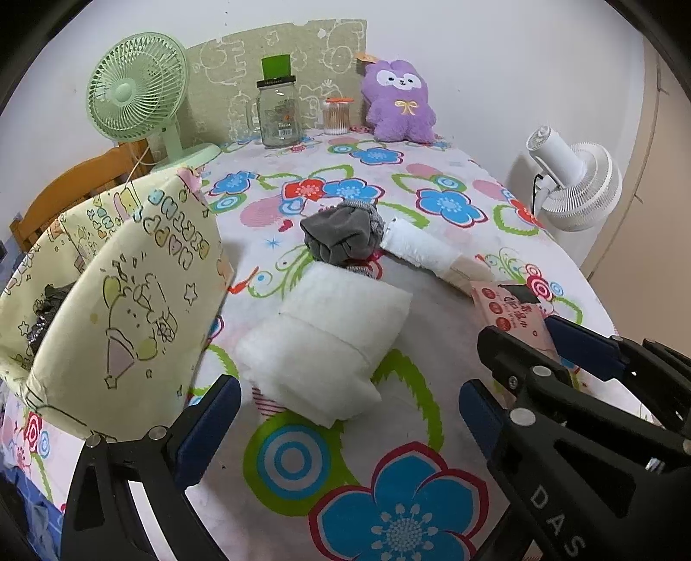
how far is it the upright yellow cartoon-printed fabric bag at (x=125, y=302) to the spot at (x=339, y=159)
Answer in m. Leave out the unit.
0.360
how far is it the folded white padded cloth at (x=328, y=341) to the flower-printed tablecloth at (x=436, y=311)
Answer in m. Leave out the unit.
0.082
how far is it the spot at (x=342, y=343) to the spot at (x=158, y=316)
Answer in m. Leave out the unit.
0.094
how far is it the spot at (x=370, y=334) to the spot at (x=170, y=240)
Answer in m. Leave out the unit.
0.115
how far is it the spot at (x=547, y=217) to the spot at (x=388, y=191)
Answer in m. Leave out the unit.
0.560
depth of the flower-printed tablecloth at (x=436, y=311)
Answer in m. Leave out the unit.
0.171
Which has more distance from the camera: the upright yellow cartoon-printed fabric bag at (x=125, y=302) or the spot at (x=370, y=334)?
spot at (x=370, y=334)
